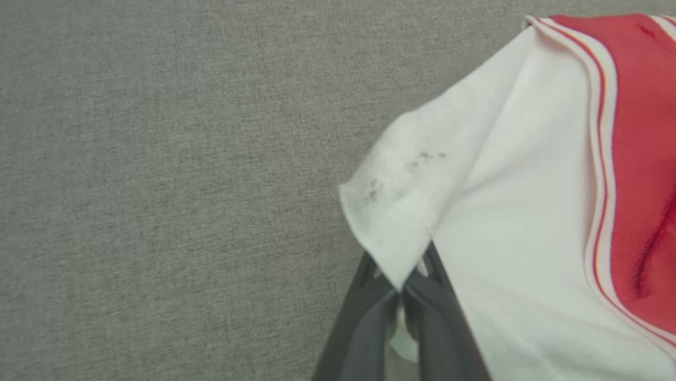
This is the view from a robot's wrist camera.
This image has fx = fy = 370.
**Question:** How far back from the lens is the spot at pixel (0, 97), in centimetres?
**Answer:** 18.5 centimetres.

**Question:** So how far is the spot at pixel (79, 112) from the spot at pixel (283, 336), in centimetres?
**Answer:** 13.7 centimetres.

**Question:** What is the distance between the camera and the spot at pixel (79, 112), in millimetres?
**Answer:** 178 millimetres.

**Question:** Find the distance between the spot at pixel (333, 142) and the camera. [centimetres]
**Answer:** 16.6 centimetres.

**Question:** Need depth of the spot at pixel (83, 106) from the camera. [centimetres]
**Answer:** 18.0 centimetres.

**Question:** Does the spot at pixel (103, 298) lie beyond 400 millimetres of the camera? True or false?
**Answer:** False.

